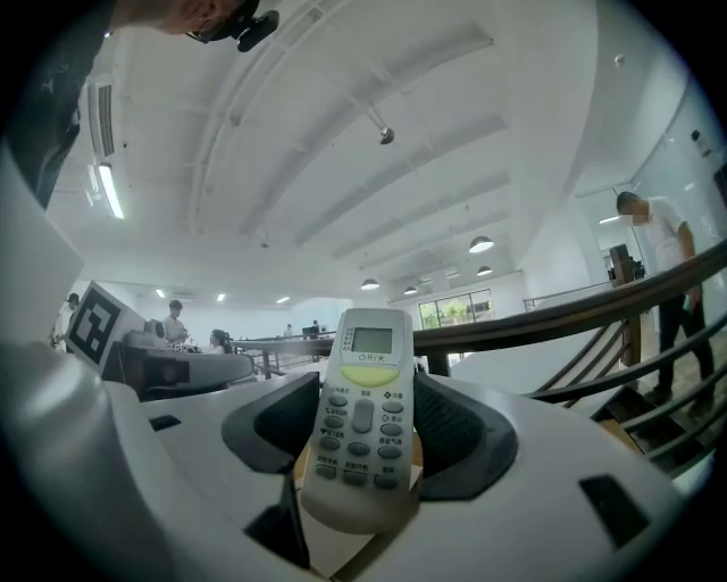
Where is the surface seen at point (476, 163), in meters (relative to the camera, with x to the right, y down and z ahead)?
(2.199, -2.505, 2.570)

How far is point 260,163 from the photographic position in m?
2.139

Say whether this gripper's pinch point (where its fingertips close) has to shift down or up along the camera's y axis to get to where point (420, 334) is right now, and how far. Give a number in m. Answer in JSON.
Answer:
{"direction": "down", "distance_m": 0.085}

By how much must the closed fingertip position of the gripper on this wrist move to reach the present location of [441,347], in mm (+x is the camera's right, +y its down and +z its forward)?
(231, 113, 359)

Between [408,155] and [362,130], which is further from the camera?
[408,155]

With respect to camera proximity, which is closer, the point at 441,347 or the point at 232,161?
the point at 441,347

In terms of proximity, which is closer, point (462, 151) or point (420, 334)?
point (420, 334)

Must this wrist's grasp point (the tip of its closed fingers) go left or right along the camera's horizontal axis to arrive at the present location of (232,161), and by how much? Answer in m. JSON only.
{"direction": "left", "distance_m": 2.061}

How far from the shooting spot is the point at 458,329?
1.470ft

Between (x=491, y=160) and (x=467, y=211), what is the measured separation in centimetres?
160.7

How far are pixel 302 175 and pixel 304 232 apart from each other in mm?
2170

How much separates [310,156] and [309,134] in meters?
0.324

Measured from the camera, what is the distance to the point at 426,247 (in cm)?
539.7

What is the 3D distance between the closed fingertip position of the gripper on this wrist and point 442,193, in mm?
4515

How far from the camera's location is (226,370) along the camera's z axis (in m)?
0.123

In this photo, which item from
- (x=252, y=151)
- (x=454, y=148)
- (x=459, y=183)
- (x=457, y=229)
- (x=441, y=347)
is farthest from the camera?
(x=457, y=229)

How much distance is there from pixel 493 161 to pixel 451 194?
1.213m

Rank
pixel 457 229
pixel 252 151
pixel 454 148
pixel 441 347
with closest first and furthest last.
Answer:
pixel 441 347, pixel 252 151, pixel 454 148, pixel 457 229

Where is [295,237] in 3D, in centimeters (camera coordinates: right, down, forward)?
(-197.9, -154.3, 465.4)

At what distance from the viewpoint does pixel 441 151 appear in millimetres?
2356

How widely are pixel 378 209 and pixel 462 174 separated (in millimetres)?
2064

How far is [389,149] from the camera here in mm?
2405

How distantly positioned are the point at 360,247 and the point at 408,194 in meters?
2.215

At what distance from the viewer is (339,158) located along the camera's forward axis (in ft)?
8.121

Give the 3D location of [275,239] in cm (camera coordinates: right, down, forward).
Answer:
(-255.9, -147.2, 452.1)

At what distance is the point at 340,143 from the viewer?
7.211ft

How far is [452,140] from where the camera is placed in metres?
2.185
